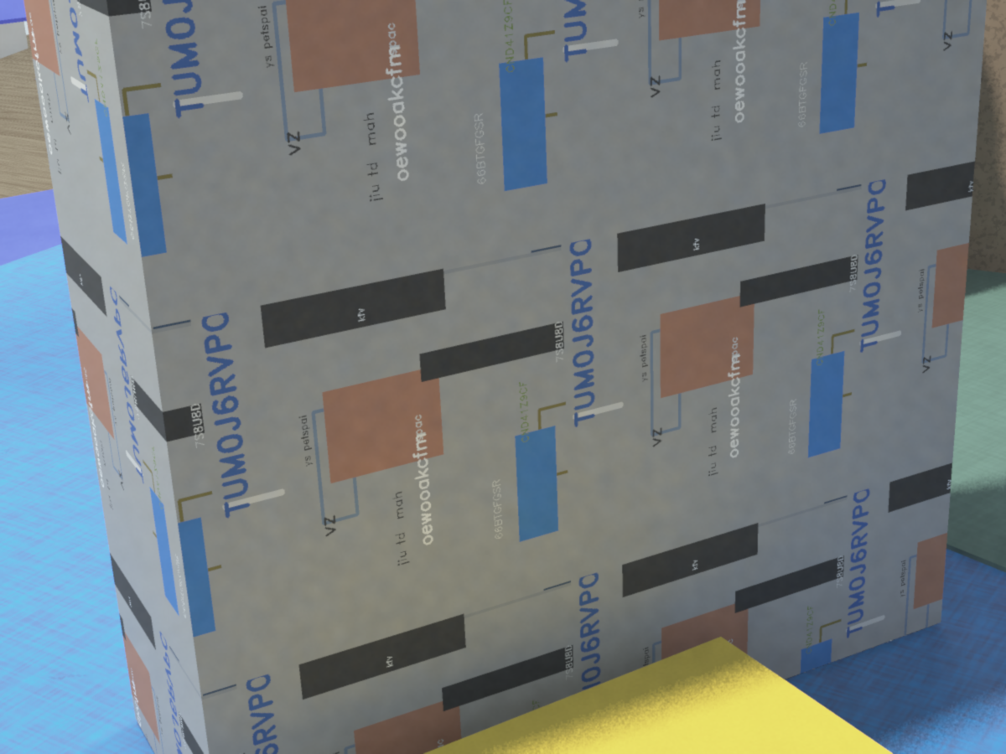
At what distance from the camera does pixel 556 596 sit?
29.6 centimetres

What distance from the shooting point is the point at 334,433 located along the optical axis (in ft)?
0.857

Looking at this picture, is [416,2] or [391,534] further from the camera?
[391,534]

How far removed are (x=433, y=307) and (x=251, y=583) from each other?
5.6cm

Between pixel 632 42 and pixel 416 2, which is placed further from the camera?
pixel 632 42

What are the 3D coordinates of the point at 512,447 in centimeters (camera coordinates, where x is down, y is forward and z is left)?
(1.3, 28.0, -0.2)

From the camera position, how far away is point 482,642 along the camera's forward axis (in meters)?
0.291

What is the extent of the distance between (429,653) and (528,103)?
0.102 m

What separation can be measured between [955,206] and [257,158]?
0.149 meters

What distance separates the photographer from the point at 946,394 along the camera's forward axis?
1.080 feet

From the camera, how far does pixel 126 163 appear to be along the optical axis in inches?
9.12

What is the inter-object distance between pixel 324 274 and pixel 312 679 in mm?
75

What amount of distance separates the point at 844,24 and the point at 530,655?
13.3cm

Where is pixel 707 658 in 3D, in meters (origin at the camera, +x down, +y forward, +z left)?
(0.054, 0.294, -0.039)

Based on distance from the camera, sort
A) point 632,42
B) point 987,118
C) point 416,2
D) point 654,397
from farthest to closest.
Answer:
point 987,118
point 654,397
point 632,42
point 416,2

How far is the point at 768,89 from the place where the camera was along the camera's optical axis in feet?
0.924

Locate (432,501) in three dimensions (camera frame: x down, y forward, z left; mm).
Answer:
(22, 275, 13)

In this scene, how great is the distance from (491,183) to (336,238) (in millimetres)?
29

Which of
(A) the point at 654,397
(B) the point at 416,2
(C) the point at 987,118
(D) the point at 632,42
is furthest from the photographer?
(C) the point at 987,118

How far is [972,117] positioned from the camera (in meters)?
0.308

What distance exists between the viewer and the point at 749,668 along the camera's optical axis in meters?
0.291

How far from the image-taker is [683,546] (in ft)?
1.008

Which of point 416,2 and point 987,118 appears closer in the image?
point 416,2
